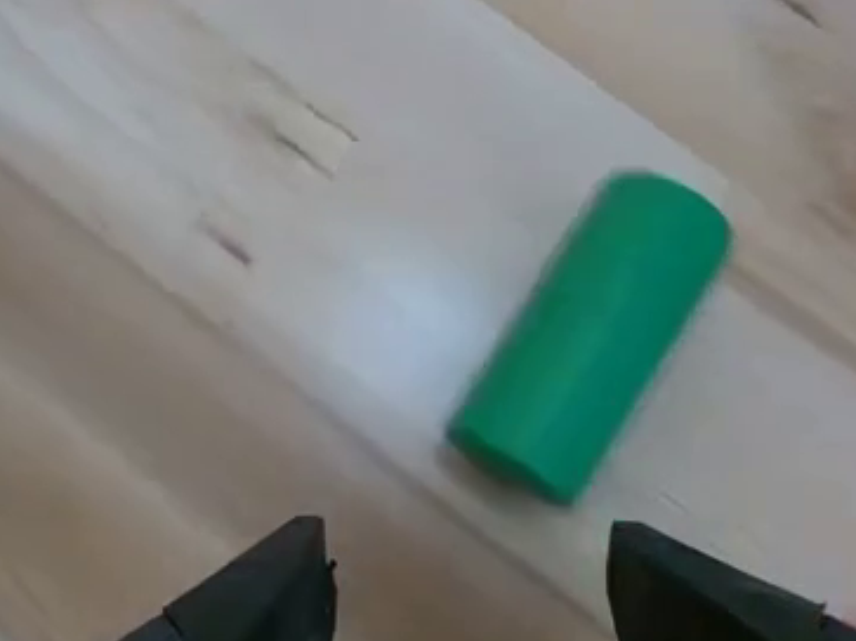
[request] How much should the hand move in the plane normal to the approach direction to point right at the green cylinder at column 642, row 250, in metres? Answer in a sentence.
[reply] You'd go 0.033 m to the right and 0.035 m up.
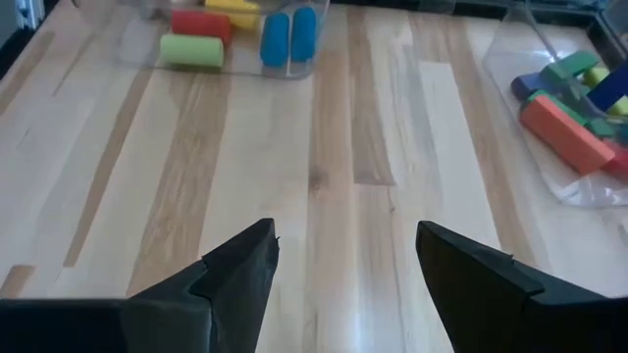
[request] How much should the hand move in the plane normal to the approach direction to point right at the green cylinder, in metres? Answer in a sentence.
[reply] You'd go 0.151 m to the left and 0.065 m up.
